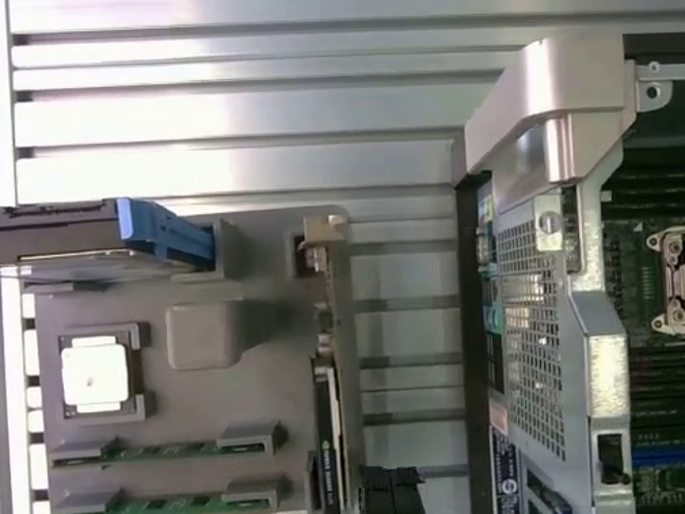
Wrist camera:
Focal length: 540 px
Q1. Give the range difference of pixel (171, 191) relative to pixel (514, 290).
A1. It's 4 in deeper.

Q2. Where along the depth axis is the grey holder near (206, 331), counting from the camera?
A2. 9 in.

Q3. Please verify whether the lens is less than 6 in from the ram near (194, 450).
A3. no

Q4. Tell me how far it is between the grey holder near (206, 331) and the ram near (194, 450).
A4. Close to 6 in.

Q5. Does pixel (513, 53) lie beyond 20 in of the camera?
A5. no

